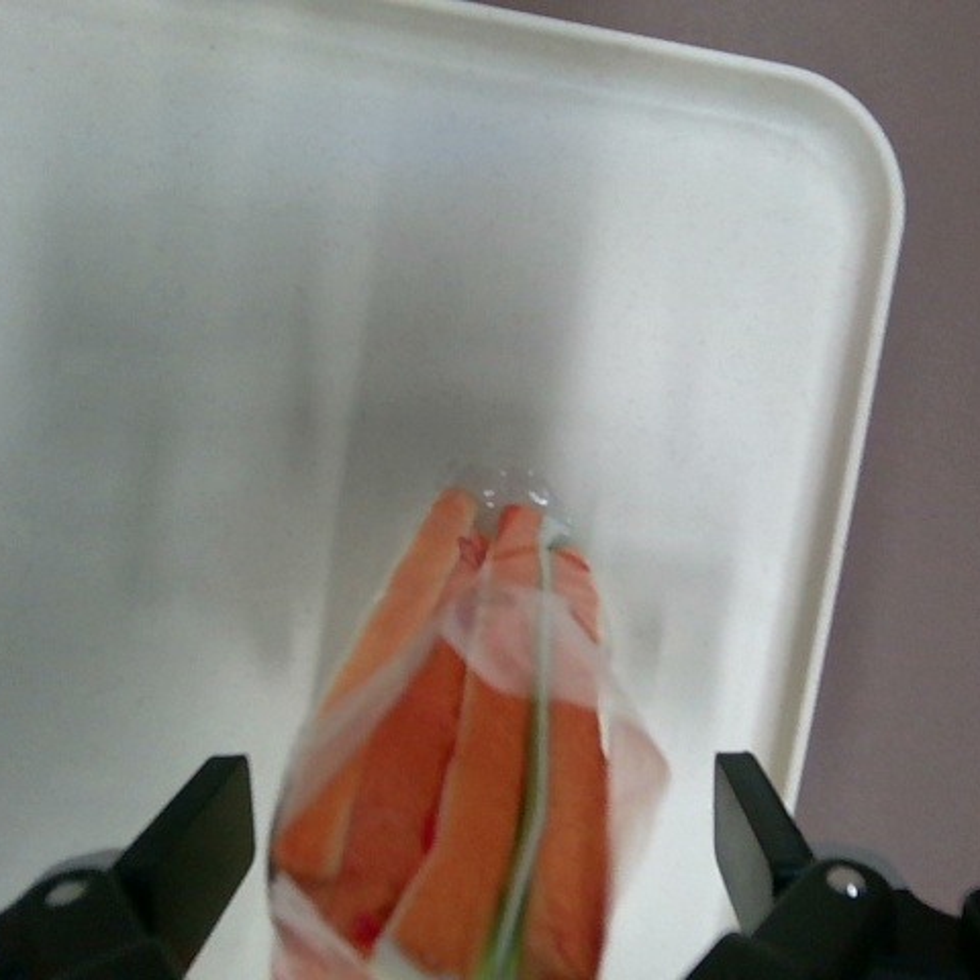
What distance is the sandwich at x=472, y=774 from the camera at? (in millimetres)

119mm

